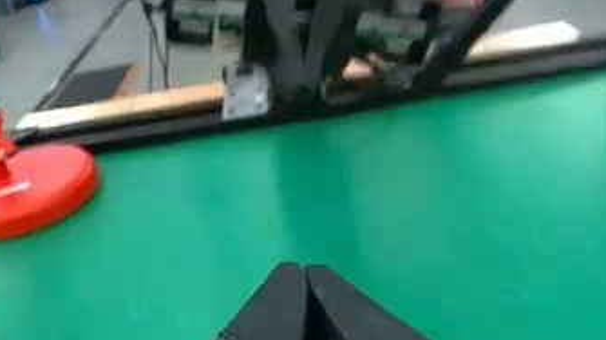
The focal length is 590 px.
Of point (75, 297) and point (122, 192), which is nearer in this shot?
point (75, 297)

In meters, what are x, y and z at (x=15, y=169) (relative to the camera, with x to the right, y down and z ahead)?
(-0.307, -0.001, 0.598)

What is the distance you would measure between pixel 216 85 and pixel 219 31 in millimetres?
401

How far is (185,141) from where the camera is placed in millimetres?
669

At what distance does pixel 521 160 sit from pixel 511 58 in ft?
0.756

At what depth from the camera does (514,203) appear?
474 mm

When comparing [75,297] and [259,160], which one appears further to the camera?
[259,160]

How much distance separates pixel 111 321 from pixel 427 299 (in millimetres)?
225

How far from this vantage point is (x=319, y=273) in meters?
0.100

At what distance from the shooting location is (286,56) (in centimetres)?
38.1

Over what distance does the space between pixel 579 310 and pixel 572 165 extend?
0.585 feet

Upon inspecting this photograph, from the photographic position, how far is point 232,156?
0.619 m

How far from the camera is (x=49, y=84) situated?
356.0 centimetres

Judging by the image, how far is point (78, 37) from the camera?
14.370ft

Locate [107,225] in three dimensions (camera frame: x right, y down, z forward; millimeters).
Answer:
(-183, 51, 531)

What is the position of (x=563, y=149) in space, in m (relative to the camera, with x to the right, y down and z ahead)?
(0.225, -0.017, 0.535)

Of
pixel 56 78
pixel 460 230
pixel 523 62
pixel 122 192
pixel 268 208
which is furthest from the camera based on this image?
pixel 56 78

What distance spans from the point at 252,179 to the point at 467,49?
293mm

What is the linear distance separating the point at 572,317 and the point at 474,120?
28.0 centimetres

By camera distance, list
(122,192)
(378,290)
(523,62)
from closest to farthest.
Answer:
(378,290), (122,192), (523,62)

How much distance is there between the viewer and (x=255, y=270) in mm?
444

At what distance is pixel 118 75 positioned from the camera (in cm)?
360.8

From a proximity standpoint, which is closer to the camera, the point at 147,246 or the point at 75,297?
the point at 75,297
